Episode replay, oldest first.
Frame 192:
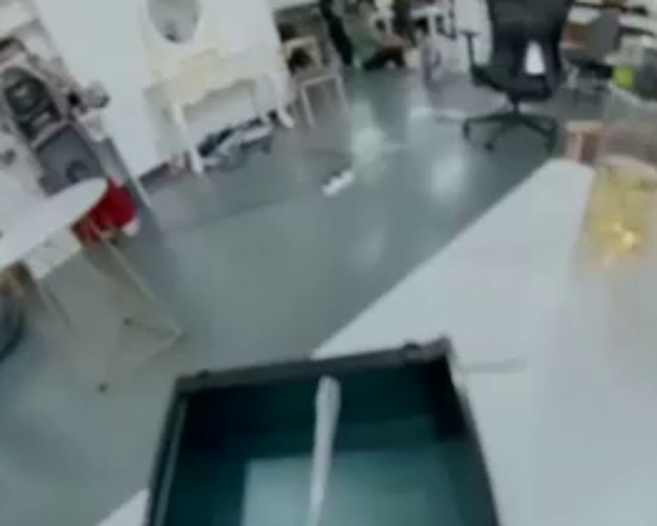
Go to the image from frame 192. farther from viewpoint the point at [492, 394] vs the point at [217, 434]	the point at [492, 394]
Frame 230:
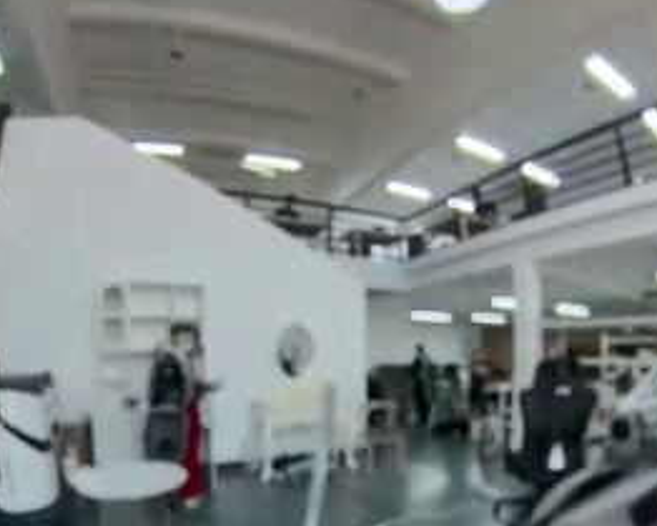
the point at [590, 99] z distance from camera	5.688m
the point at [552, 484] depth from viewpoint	1.906m
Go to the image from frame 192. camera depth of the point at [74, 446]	1.095m
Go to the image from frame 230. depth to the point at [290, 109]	7.122m
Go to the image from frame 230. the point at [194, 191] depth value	3.701m
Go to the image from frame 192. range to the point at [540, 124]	2.270m
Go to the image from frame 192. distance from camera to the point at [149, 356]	1.404m
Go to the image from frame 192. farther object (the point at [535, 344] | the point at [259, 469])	the point at [535, 344]
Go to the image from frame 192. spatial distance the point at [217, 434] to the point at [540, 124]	2.681m
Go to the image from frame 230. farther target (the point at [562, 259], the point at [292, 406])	the point at [562, 259]
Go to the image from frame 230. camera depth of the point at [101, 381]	2.826m
